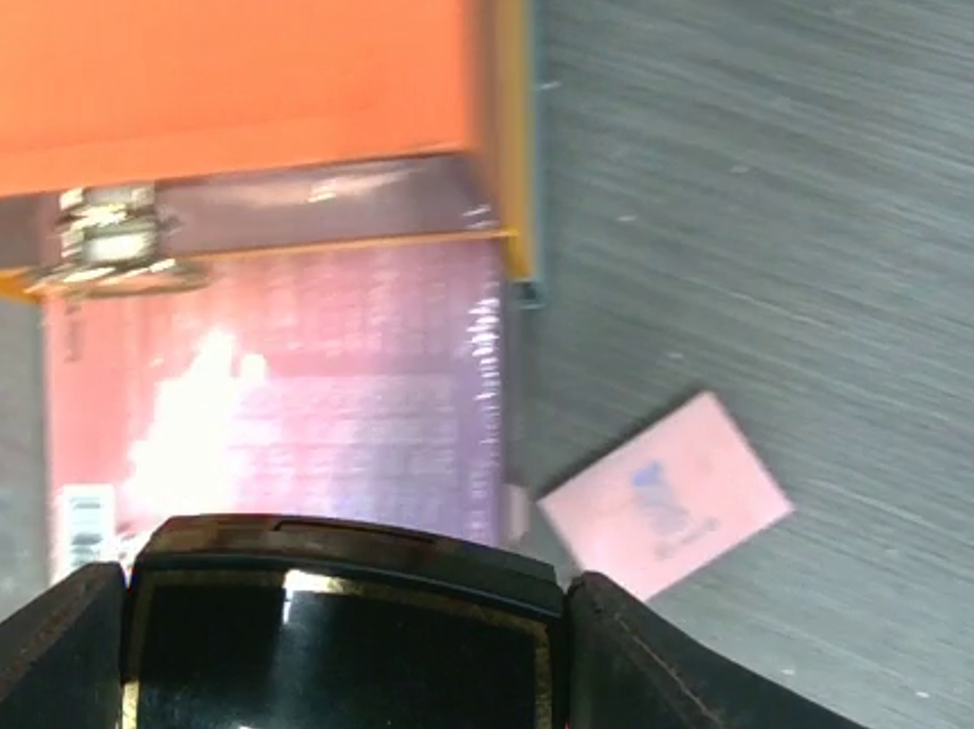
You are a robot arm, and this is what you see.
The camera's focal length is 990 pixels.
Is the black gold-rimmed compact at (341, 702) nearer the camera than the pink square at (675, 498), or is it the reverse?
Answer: The nearer one is the black gold-rimmed compact.
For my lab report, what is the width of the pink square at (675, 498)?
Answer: 5.2 centimetres or so.
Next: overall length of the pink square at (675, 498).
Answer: About 7.3 centimetres, I think.
